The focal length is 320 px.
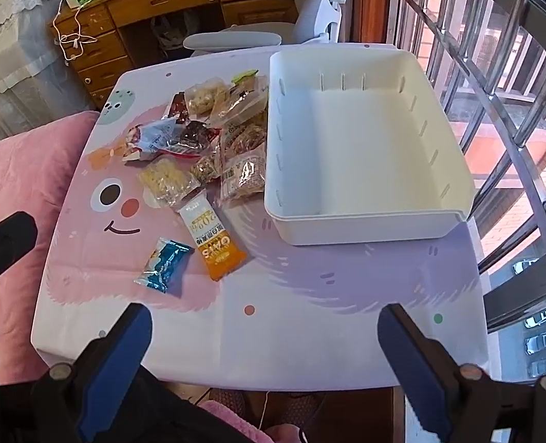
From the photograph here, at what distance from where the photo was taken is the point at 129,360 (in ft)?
0.307

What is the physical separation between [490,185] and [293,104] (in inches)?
15.14

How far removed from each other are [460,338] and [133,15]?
5.017 feet

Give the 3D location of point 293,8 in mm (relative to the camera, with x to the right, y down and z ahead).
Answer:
(89, -881, 1084)

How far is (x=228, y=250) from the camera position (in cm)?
38.6

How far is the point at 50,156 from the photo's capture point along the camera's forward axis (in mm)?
739

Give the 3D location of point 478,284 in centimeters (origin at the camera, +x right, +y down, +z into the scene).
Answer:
(26.9, 8.3, 34.2)

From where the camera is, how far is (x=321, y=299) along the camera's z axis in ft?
1.200

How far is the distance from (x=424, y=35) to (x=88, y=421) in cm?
89.5

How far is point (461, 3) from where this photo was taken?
0.444m

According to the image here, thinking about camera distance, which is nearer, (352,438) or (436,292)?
(436,292)

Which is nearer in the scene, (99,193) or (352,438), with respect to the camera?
(99,193)

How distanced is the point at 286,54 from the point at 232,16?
89.1 centimetres

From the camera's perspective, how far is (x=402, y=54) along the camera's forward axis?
1.471ft

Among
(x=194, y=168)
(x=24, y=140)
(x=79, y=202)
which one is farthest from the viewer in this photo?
(x=24, y=140)

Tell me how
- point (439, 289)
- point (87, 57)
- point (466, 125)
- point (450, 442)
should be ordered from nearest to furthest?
point (450, 442)
point (439, 289)
point (466, 125)
point (87, 57)

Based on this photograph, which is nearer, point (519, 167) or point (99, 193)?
point (519, 167)

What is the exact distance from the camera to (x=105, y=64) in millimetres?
1265

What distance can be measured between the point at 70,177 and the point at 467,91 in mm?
1007

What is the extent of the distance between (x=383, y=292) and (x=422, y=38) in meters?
0.682

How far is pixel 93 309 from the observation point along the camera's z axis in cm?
39.1

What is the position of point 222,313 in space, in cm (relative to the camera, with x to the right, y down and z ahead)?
(-6.2, 11.3, 37.2)

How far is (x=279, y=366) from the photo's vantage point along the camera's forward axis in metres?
0.335
